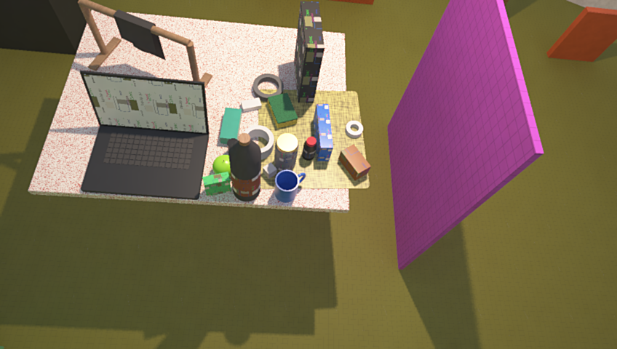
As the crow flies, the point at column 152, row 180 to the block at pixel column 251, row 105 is 0.42 m.
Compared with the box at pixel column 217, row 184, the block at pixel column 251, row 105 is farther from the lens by 0.21 m.
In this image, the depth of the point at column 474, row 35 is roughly 1.35 m.
